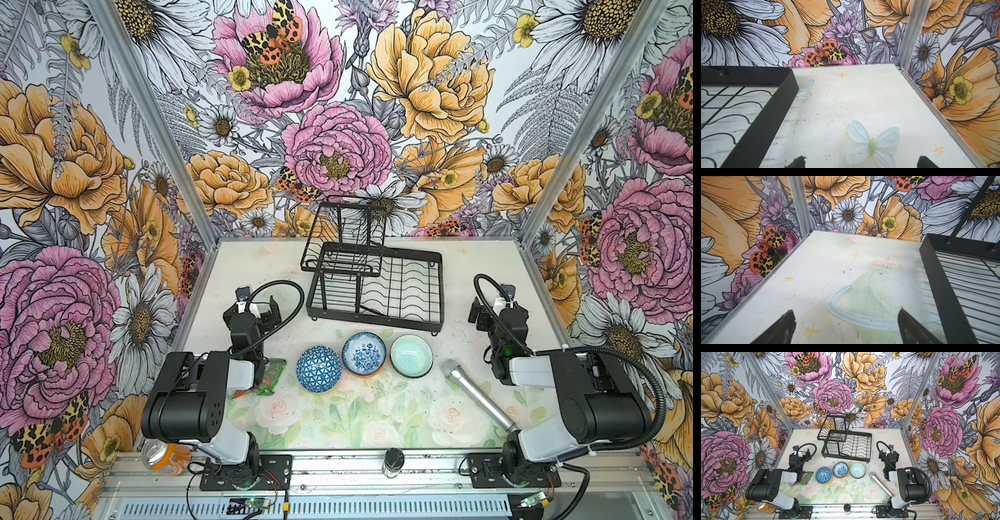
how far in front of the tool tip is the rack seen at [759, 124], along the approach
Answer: 0.067 m along the approach axis.
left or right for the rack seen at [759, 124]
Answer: Going by the photo, left.
